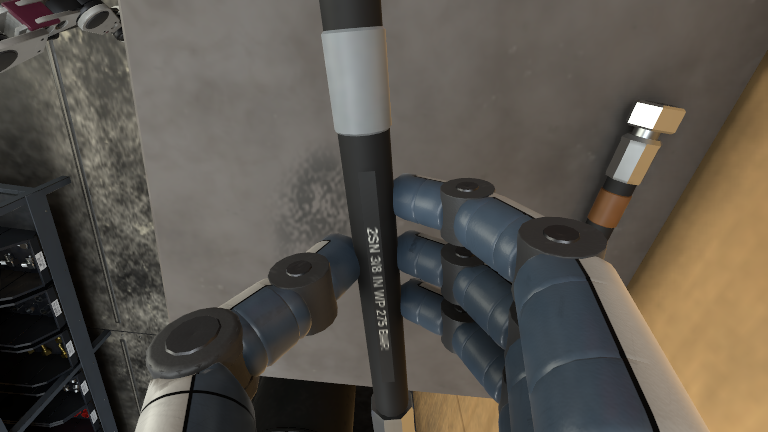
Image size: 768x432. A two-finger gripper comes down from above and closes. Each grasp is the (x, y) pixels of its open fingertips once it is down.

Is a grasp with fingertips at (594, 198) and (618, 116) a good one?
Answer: No

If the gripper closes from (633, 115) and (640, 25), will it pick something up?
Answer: No

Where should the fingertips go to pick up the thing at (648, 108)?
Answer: [[630, 140], [652, 83]]

